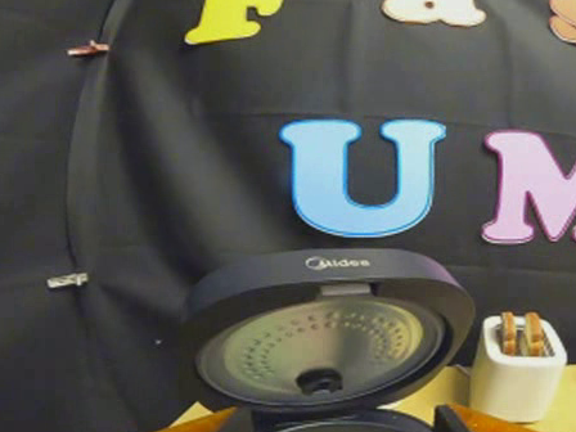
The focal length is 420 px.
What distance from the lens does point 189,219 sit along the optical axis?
0.89m

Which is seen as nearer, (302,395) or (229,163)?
(302,395)

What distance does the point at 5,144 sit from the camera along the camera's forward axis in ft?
2.44

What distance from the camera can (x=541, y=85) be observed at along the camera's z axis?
0.72 meters

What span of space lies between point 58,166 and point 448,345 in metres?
0.95

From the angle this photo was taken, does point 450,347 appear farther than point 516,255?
No

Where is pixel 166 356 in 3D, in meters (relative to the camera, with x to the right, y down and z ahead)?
(-0.324, 0.402, 0.969)

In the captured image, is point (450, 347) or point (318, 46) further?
point (318, 46)

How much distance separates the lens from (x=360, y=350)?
34.6 cm

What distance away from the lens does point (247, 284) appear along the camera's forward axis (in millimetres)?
253

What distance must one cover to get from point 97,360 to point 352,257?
1029 millimetres

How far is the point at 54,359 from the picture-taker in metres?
0.87

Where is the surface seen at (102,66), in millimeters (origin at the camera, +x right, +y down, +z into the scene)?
(-484, -438, 910)

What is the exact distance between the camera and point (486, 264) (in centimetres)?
77.2

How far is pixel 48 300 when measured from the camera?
87.1 centimetres

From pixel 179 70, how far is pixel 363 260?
80.9 cm

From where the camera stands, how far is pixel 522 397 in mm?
483

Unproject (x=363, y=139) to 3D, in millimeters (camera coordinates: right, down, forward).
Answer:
(151, -180, 819)

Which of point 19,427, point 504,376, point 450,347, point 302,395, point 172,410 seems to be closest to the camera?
point 450,347

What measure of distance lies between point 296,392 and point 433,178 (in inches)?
23.05

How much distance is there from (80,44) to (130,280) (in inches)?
27.82

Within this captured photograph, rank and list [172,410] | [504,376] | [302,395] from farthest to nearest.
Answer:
[172,410] → [504,376] → [302,395]

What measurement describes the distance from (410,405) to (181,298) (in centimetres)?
58.0
